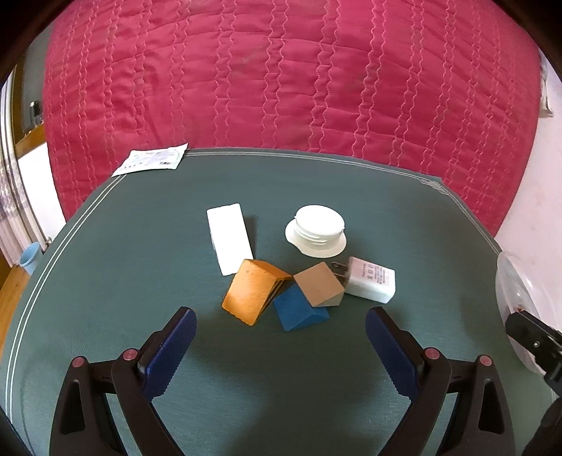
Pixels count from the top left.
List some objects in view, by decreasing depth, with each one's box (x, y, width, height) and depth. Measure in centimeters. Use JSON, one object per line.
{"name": "white packet", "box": [112, 143, 76, 34], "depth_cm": 35.2}
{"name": "white plastic cap", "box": [285, 205, 62, 53], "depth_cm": 20.6}
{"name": "white rectangular block", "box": [207, 203, 47, 73], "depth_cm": 18.6}
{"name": "white power adapter", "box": [332, 256, 64, 48], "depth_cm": 16.8}
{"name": "brown wooden cube", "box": [294, 262, 50, 45], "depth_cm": 15.5}
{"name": "orange wooden block", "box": [222, 259, 70, 67], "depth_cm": 15.4}
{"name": "blue block", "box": [273, 283, 56, 48], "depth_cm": 15.4}

